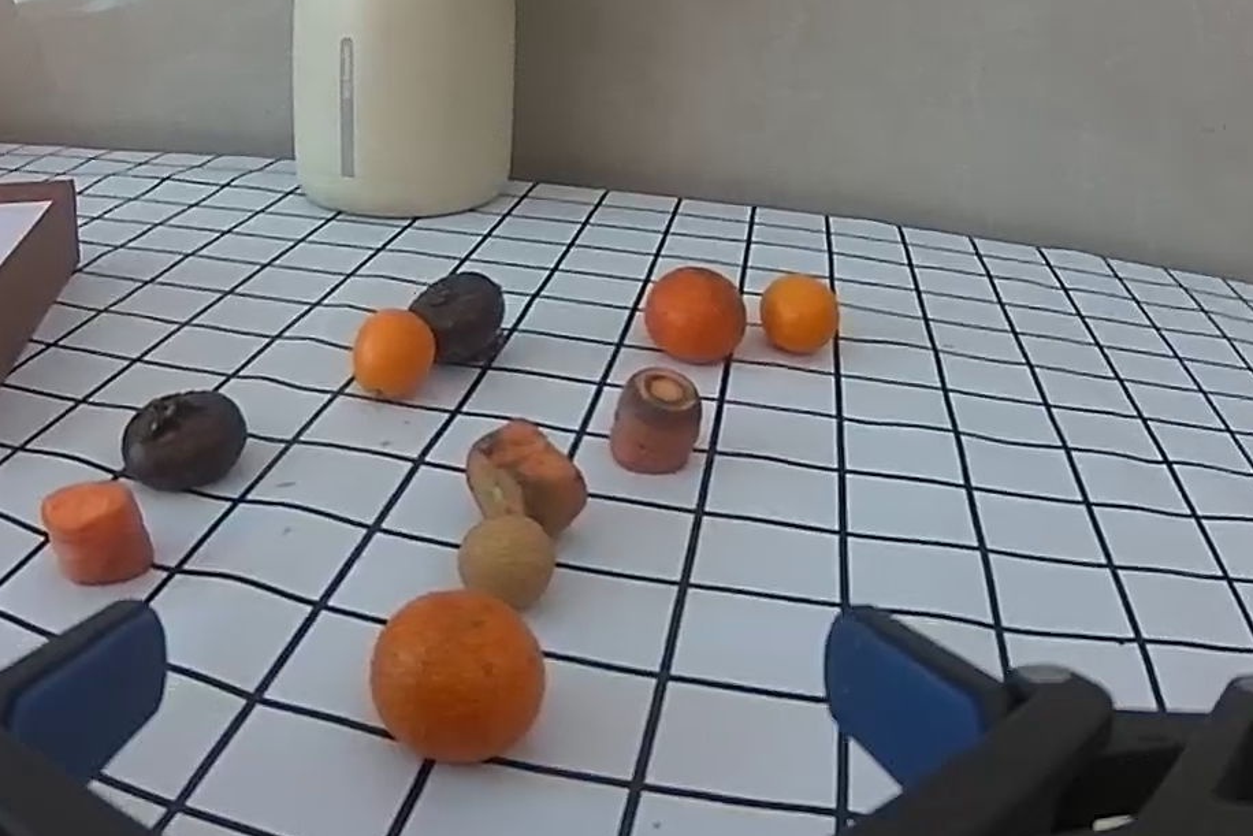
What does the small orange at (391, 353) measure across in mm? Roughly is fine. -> Around 31 millimeters.
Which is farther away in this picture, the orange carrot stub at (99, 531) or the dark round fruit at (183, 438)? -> The dark round fruit.
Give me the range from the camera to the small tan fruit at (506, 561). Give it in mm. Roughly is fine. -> Around 265 millimeters.
